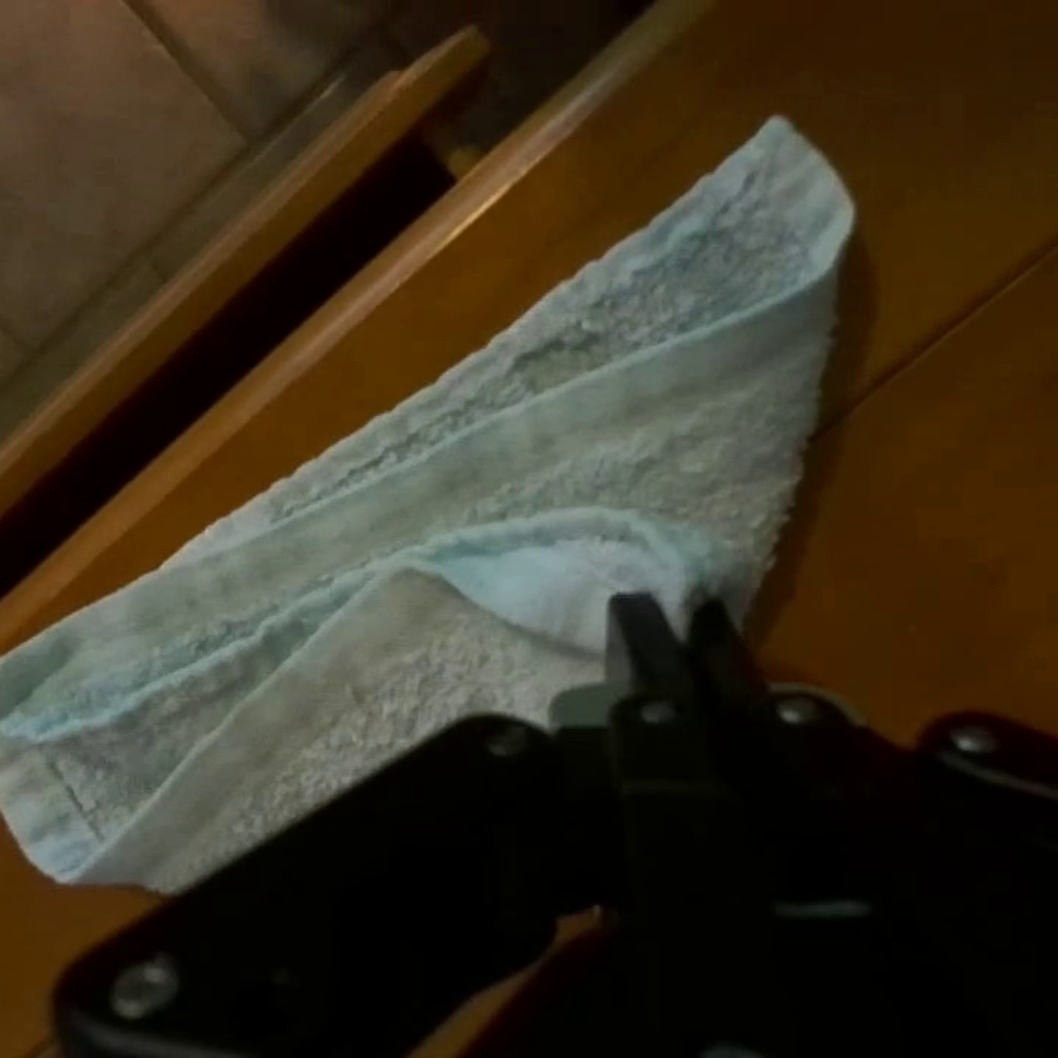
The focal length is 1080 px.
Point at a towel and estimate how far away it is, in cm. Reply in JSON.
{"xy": [382, 607], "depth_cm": 21.5}
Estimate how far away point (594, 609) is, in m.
0.194
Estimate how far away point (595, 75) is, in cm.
21.9
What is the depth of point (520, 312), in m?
0.225
